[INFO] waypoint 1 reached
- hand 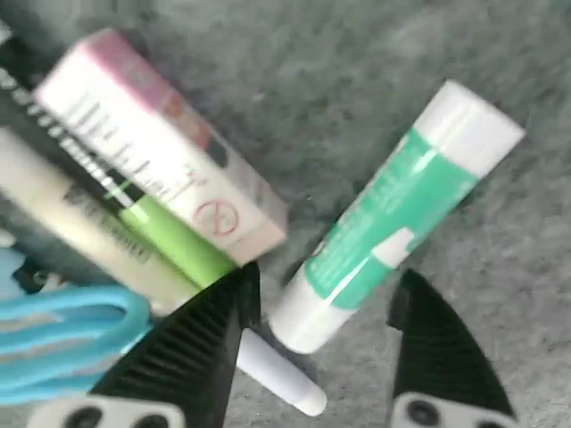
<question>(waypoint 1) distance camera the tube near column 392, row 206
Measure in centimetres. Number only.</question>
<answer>10</answer>
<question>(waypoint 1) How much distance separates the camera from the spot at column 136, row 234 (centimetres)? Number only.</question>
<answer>11</answer>
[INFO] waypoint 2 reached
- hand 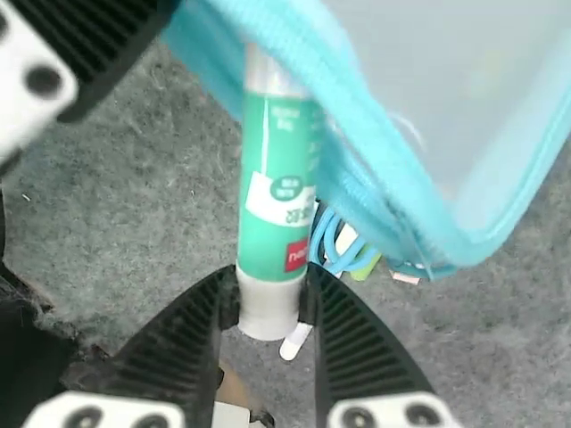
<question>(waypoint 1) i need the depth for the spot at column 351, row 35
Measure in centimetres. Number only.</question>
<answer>9</answer>
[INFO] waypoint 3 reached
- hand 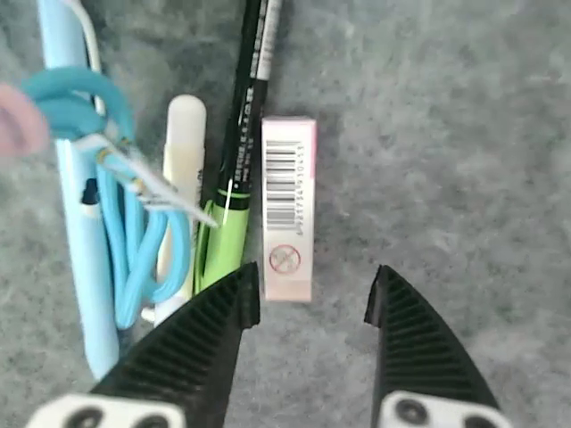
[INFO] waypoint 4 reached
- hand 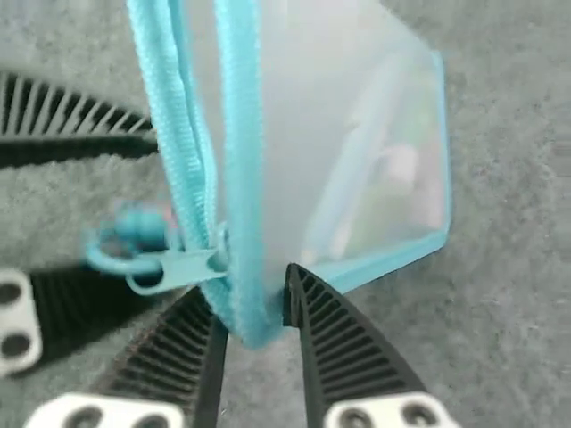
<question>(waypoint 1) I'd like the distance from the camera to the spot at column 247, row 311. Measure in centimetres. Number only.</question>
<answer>12</answer>
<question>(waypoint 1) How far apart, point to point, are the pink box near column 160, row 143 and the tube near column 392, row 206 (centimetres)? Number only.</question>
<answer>5</answer>
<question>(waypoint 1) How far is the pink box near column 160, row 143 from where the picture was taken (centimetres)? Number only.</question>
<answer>9</answer>
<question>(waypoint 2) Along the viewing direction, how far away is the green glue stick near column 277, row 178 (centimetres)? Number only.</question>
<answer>10</answer>
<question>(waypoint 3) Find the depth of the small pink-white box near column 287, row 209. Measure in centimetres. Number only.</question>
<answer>13</answer>
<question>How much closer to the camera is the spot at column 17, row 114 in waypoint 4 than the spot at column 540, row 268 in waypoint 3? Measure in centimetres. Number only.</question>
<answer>3</answer>
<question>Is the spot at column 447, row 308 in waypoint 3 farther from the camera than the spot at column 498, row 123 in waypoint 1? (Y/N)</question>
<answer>Y.</answer>
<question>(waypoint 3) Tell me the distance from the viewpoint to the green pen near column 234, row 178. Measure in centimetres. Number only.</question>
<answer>13</answer>
